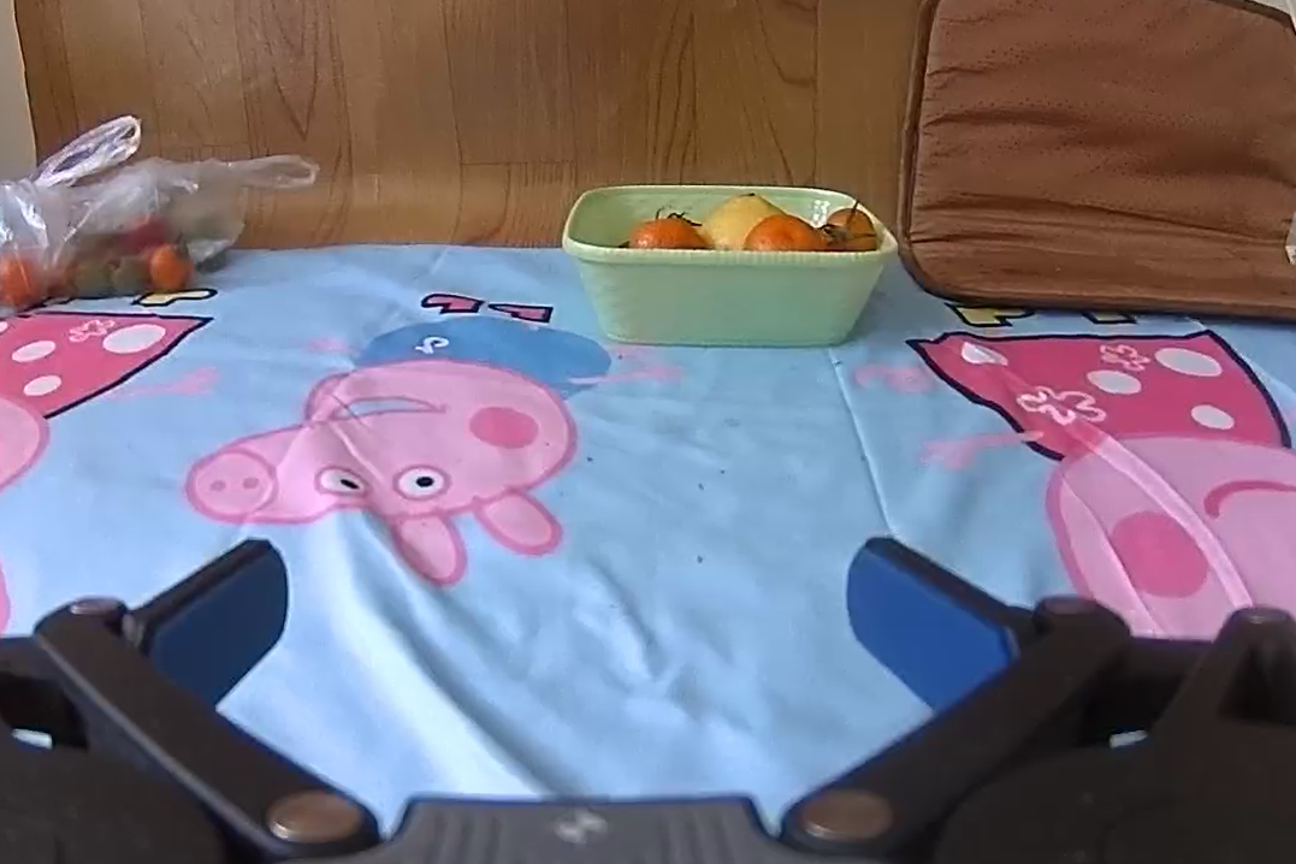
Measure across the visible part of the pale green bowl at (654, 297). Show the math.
Physical span ~ 15.2 cm
Opposite edges: (578, 265), (885, 265)
Apparent span = 885 - 578 = 307 px
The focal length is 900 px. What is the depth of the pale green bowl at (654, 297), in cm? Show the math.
Distance = focal length * physical span / apparent span = 900 * 15.2 / 307 = 44.6 cm
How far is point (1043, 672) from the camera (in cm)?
8.0
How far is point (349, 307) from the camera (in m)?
0.518
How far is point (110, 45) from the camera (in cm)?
65.7
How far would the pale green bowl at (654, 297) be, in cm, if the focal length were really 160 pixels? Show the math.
Distance = focal length * physical span / apparent span = 160 * 15.2 / 307 = 7.9 cm
